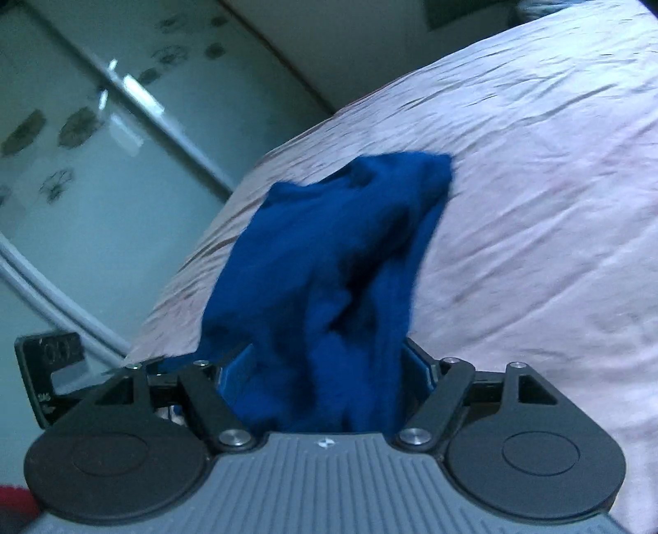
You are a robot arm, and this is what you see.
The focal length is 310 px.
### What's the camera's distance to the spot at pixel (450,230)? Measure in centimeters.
The camera is 18.2cm from the spot at pixel (450,230).

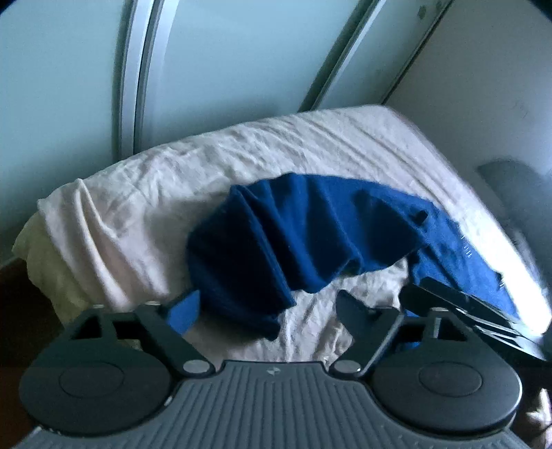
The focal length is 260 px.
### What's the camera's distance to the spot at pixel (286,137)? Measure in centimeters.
The camera is 32.0cm from the spot at pixel (286,137).

